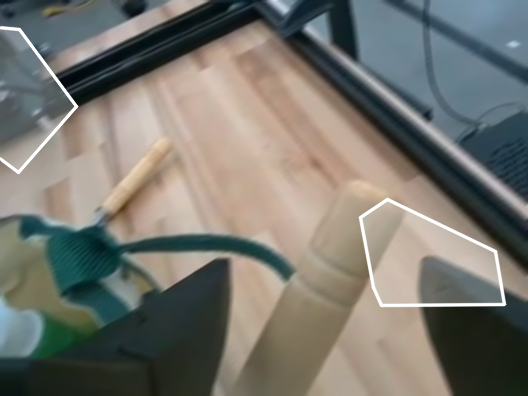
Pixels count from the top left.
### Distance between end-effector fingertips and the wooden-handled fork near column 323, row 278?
about 1.5 cm

